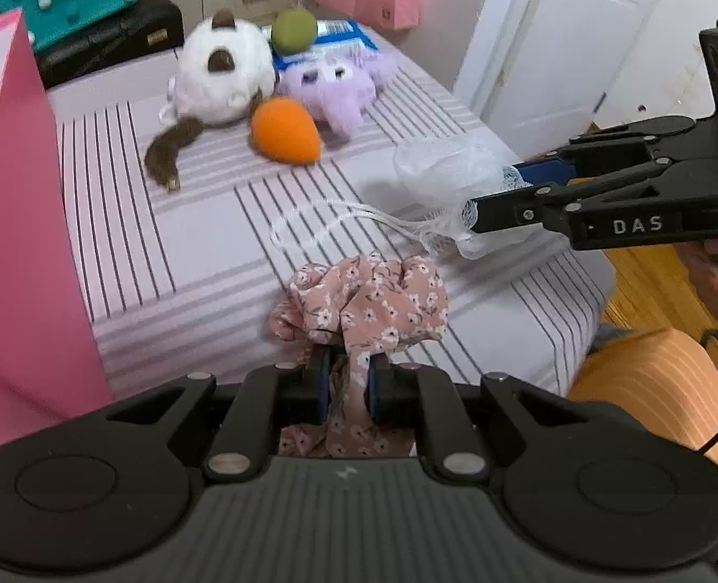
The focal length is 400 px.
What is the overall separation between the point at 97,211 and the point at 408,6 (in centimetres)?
80.1

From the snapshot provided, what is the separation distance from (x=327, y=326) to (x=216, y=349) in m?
0.079

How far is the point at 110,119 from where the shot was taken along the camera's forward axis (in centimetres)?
25.2

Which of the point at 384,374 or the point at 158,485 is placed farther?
the point at 384,374

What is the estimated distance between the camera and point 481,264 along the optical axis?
243 mm

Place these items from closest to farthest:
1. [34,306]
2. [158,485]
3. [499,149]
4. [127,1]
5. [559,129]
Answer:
[158,485]
[34,306]
[499,149]
[127,1]
[559,129]

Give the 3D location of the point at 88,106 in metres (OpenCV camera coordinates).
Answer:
(-0.229, -0.151, 0.255)

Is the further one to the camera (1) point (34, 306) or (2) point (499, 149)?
(2) point (499, 149)

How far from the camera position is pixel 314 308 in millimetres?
145

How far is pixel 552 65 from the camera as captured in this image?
2.839 ft

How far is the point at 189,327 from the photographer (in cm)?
19.1

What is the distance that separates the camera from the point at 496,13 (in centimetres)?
64.1

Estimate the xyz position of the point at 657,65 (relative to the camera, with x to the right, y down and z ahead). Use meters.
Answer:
(1.127, -0.797, 0.991)

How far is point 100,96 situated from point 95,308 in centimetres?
21.0

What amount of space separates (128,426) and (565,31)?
113.1 centimetres

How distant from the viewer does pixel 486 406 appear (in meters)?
0.095

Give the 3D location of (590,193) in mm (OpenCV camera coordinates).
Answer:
(99, -39, 146)

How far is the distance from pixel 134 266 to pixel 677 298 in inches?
62.83

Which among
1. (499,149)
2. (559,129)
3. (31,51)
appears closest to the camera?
(31,51)

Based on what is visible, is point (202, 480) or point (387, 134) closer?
point (202, 480)

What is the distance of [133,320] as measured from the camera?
0.186m

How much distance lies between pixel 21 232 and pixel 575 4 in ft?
3.622

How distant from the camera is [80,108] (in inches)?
9.95
